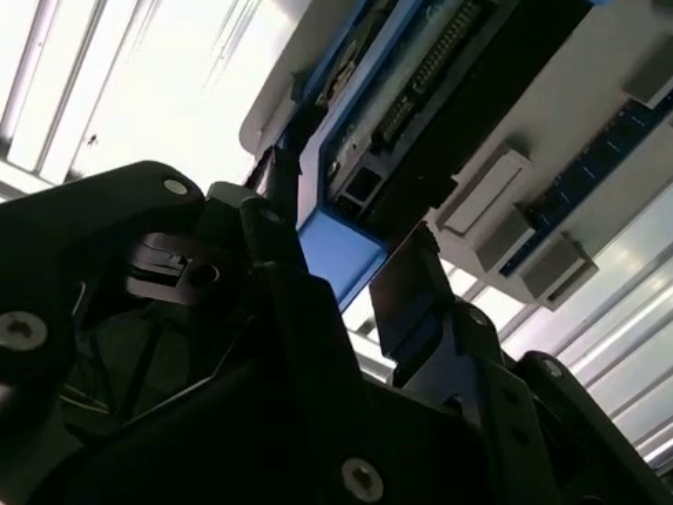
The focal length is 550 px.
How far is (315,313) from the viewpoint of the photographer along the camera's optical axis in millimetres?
90

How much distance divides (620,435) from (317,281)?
6.8 cm

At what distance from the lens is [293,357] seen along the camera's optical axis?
7.9 cm

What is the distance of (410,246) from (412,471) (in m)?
0.077

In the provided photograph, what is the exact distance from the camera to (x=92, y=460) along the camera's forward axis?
0.061 m

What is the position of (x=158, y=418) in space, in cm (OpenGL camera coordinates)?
(-2.3, -2.2, -7.0)

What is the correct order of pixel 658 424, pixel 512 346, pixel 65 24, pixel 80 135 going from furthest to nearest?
pixel 658 424, pixel 512 346, pixel 80 135, pixel 65 24

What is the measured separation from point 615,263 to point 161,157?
273 mm

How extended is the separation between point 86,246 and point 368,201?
0.068 m

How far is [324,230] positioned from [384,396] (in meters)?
0.051

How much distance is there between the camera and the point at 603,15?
0.824 ft

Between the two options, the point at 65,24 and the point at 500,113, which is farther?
the point at 65,24

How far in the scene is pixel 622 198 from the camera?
0.305 metres

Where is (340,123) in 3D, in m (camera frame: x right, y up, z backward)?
(0.001, 0.036, -0.150)

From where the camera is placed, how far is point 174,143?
287 mm

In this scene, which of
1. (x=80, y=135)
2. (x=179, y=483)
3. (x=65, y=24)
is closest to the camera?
(x=179, y=483)

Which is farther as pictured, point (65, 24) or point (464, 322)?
point (65, 24)

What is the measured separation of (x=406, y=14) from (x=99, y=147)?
0.683 feet

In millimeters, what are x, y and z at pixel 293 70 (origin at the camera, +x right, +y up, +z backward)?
(-21, 89, -265)

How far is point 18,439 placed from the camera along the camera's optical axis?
0.063 m

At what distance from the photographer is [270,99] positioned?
272 mm

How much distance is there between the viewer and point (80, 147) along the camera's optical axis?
287mm

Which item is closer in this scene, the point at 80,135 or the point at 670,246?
the point at 80,135
